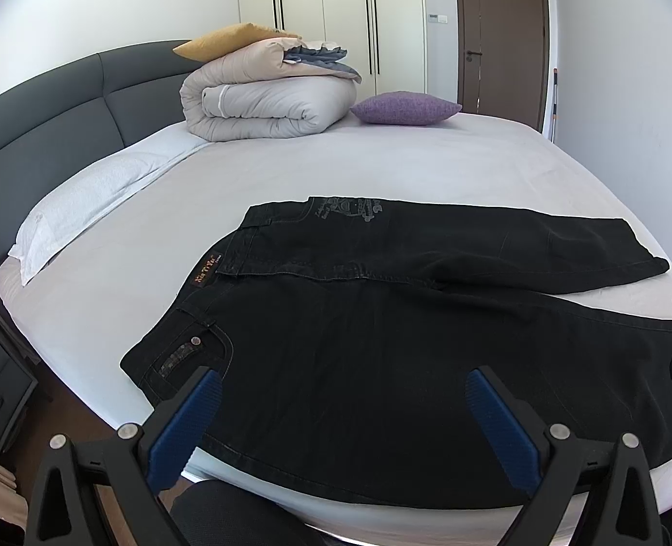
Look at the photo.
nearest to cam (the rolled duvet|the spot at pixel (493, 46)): the rolled duvet
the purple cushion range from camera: 0.960 m
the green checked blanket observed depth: no green checked blanket in view
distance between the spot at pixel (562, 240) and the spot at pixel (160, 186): 0.977 m
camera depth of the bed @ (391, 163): 0.674 m
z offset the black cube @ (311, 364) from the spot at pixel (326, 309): no black cube in this image
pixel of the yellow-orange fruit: no yellow-orange fruit in view
